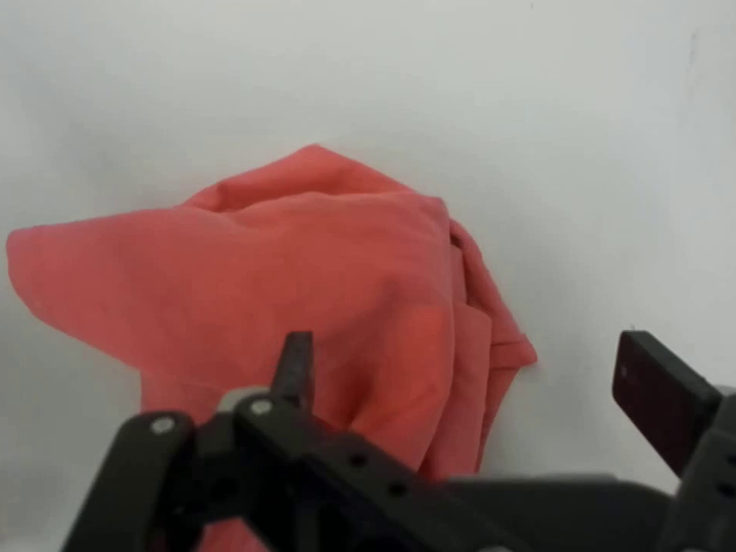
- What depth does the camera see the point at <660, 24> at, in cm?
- Looks like 23.5 centimetres.
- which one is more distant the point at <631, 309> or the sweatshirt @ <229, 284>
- The point at <631, 309>, by depth.
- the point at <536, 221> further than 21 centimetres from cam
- yes
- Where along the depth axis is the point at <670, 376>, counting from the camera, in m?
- The point at <670, 376> sits about 0.133 metres away.
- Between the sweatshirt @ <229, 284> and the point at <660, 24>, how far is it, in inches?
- approx 8.0 inches
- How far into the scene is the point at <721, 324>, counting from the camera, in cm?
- Maybe 28.7 centimetres.
